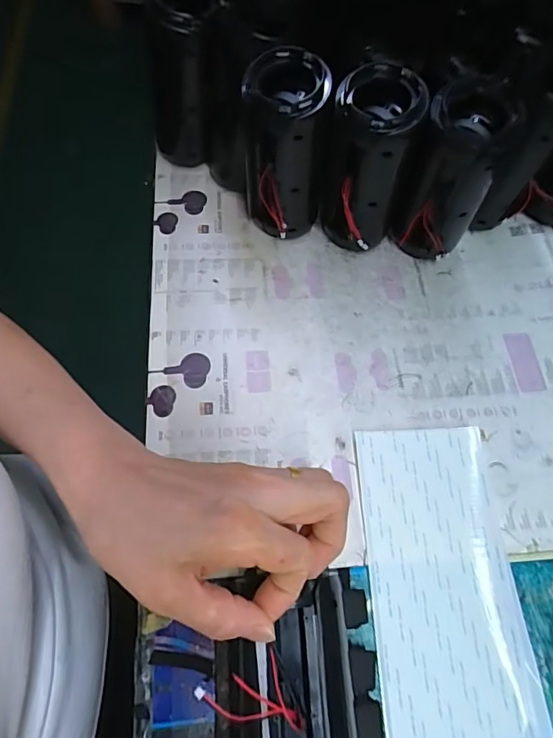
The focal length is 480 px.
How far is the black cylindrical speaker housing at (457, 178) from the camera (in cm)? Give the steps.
Edge pixels: (496, 78), (405, 253)
Physical size ≈ 15.9 cm
Apparent size = √((496 − 405)² + (253 − 78)²) = 197 px
Depth = focal length × physical size ÷ apparent size = 480 × 15.9 ÷ 197 = 38.7 cm
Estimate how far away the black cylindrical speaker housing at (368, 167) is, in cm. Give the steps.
Edge pixels: (397, 62), (334, 244)
Physical size ≈ 15.5 cm
Apparent size = √((397 − 334)² + (244 − 62)²) = 193 px
Depth = focal length × physical size ÷ apparent size = 480 × 15.5 ÷ 193 = 38.5 cm
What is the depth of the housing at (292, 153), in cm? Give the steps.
Edge pixels: (286, 46), (286, 238)
Physical size ≈ 15.6 cm
Apparent size = 238 − 46 = 192 px
Depth = focal length × physical size ÷ apparent size = 480 × 15.6 ÷ 192 = 39.0 cm
